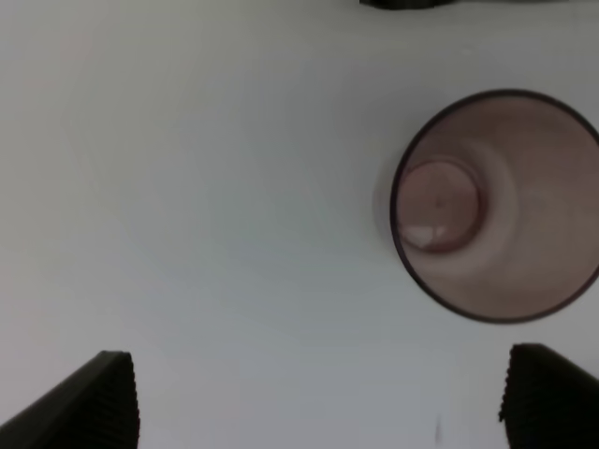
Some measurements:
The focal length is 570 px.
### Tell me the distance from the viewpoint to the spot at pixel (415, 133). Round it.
The spot at pixel (415, 133) sits 27 cm from the camera.

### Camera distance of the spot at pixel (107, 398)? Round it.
The spot at pixel (107, 398) lies at roughly 10 cm from the camera.

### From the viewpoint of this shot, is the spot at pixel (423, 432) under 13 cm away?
No

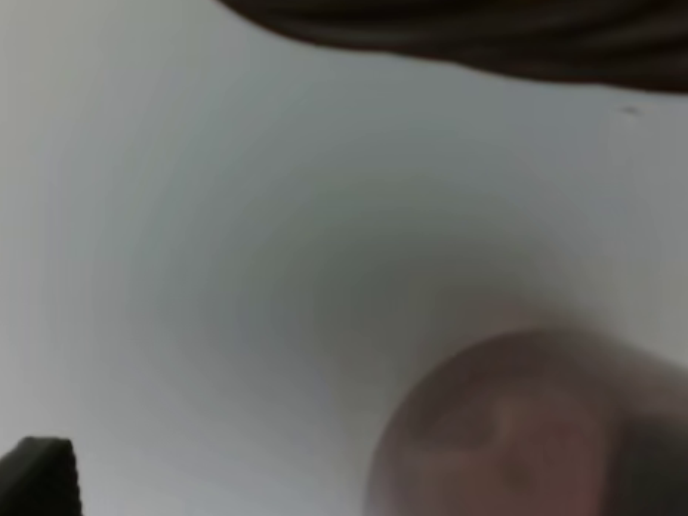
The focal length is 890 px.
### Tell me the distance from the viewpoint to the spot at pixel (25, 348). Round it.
The spot at pixel (25, 348) sits 16 cm from the camera.

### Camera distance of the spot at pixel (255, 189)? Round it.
The spot at pixel (255, 189) lies at roughly 16 cm from the camera.

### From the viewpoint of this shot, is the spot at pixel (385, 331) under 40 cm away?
Yes

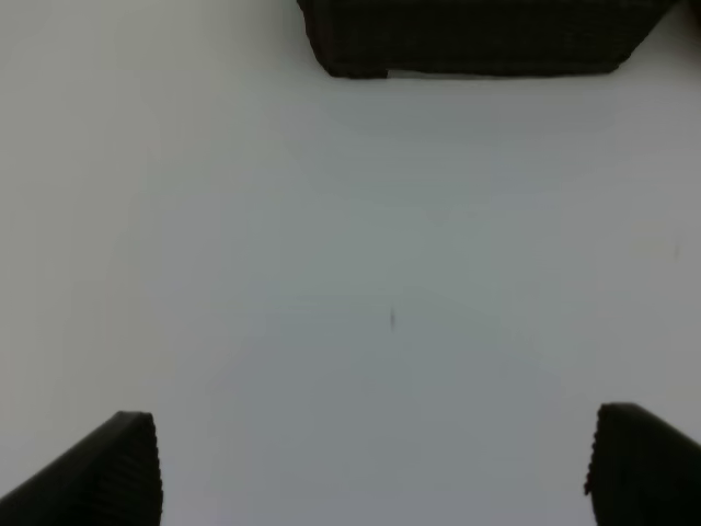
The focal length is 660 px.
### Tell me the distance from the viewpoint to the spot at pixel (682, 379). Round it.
The spot at pixel (682, 379) sits 39 cm from the camera.

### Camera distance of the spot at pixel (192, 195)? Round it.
The spot at pixel (192, 195) lies at roughly 44 cm from the camera.

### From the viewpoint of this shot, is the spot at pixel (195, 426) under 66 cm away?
Yes

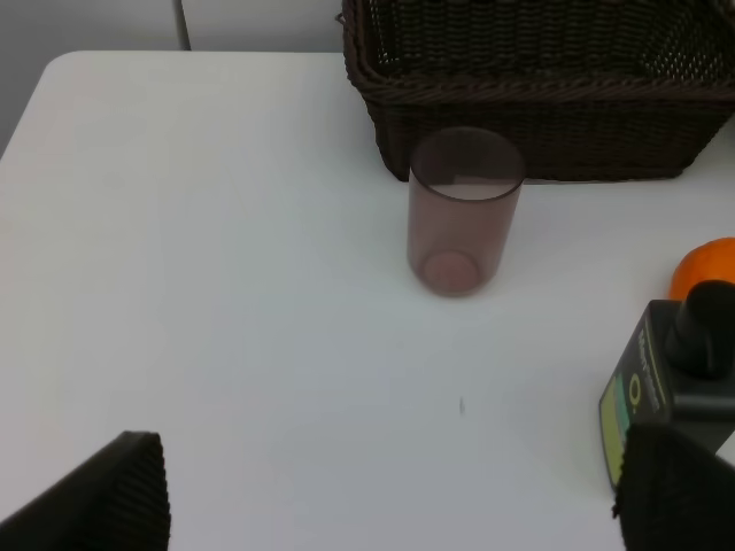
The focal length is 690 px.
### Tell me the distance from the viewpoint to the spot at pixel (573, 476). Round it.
The spot at pixel (573, 476) sits 39 cm from the camera.

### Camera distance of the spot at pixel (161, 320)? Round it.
The spot at pixel (161, 320) lies at roughly 45 cm from the camera.

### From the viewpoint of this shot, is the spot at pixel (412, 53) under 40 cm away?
No

